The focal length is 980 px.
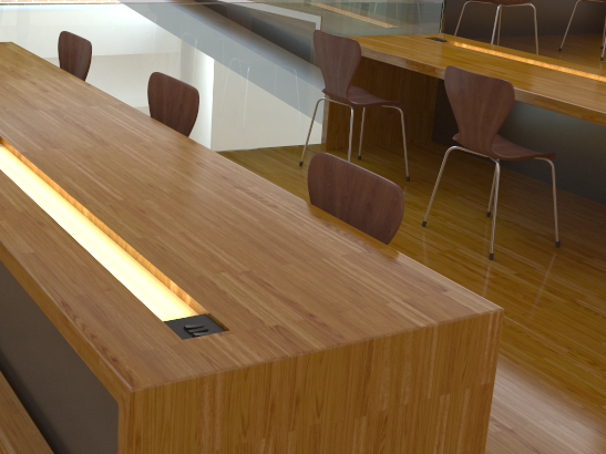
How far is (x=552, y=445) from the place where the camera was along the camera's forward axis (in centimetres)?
260

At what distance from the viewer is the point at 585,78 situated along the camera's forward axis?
4.37 meters

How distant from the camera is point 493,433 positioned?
2.63 m

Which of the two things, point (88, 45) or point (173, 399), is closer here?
point (173, 399)

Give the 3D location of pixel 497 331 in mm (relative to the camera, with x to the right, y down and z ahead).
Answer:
(367, 197, 1888)

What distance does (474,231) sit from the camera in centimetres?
417

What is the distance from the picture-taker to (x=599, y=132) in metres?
4.63

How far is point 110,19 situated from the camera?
4.60 m

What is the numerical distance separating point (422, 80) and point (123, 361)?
163 inches

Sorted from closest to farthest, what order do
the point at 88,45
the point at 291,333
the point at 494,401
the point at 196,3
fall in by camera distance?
the point at 291,333, the point at 494,401, the point at 88,45, the point at 196,3

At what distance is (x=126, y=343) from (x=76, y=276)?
31 cm

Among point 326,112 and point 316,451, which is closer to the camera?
point 316,451

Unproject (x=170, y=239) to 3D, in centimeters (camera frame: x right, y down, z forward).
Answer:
(-29, 3, 210)

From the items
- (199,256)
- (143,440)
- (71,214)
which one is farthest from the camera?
(71,214)

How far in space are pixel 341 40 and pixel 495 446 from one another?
242cm

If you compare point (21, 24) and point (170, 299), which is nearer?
point (170, 299)

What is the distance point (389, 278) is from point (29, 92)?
6.24 ft

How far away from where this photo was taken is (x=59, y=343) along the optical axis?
1.80 m

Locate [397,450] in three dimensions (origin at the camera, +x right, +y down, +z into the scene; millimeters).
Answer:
(172, 411, 1841)

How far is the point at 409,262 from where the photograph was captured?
2.07 meters

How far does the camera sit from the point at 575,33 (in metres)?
7.58

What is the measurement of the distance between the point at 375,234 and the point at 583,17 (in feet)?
19.1

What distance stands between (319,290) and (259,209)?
0.49 m
